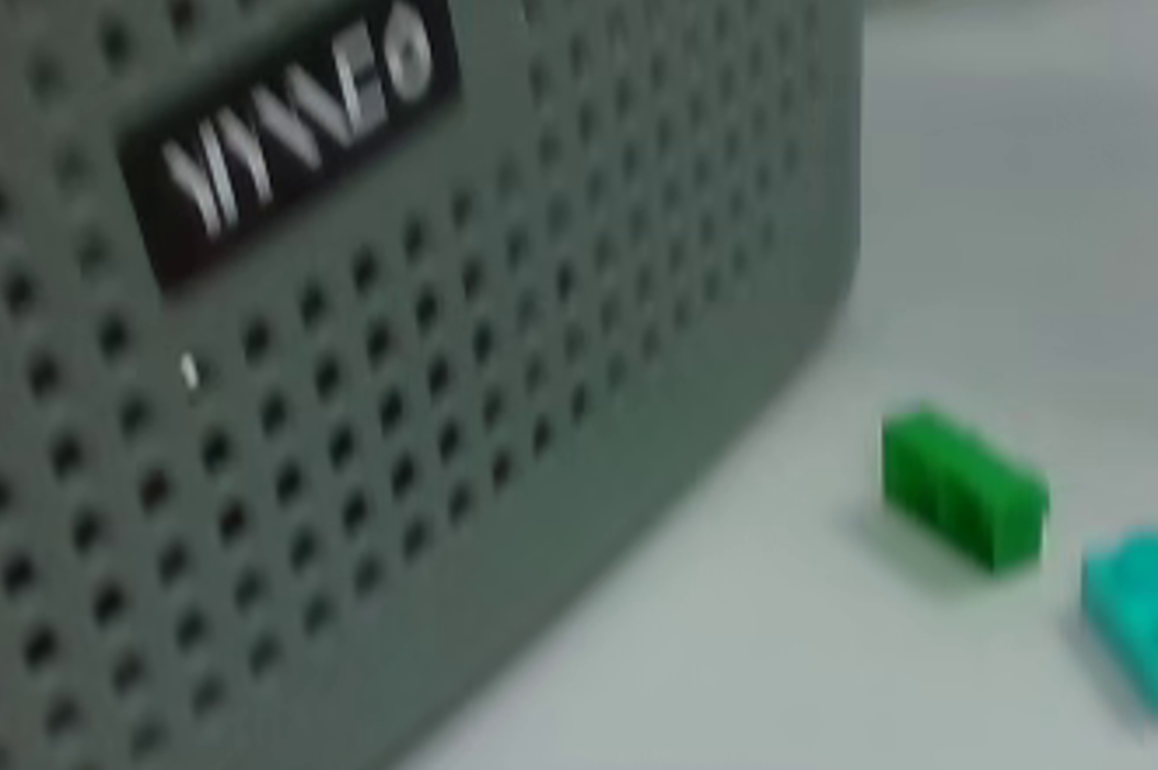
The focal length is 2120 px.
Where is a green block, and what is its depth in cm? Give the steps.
Location: (984, 502)
Edges: (938, 534), (987, 445)
Size in the image = sqrt((987 - 938)^2 + (534 - 445)^2) = 102 px
True size: about 1.7 cm
Distance from the camera = focal length * true size / size in the image = 2120 * 1.7 / 102 = 35.3 cm
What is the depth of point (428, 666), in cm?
31.0
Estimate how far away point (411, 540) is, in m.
0.301
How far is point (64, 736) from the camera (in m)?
0.257
